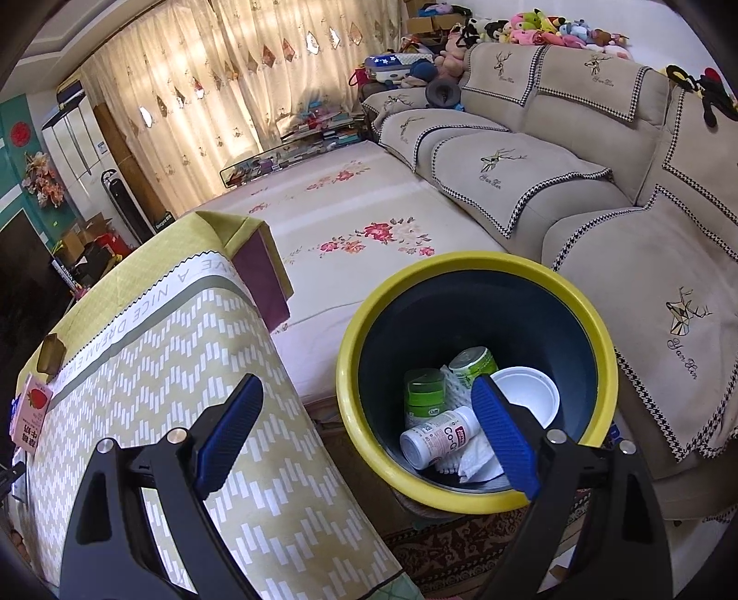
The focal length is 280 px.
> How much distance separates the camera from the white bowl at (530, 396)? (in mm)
274 mm
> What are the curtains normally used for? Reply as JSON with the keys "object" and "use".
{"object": "curtains", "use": "covering a window to block light and give privacy"}
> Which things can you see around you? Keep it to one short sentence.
I can see a sofa, curtains, stuffed toys, a cloth-covered table and a round bin with containers in it.
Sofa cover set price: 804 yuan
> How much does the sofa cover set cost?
804 yuan
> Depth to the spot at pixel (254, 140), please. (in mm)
2235 mm
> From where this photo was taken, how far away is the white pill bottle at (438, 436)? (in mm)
262 mm
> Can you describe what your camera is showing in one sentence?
My two gripper fingers are in front of a patterned tablecloth and a yellow-rimmed bin holding a few containers, in a living room with a beige sofa and closed curtains.
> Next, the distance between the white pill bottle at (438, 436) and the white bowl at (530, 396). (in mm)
118 mm
